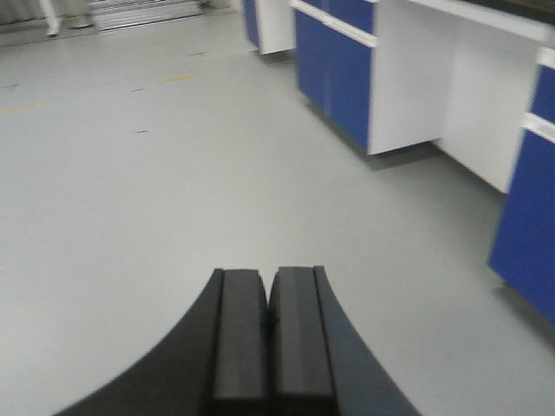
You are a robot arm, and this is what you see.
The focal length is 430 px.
**Depth reading at the surface at (494, 196)?**
1.57 m

**Would the surface at (290, 224) be more than 1 m from the camera in this shot? Return a boolean.**
true

**How far is it from the surface at (130, 58) over to the surface at (349, 220)?**
2.42 m

**Estimate the true distance between the surface at (108, 189) and the surface at (68, 90).**
1.31 m

**Estimate the distance from the camera to the surface at (130, 58).**
3.23 m

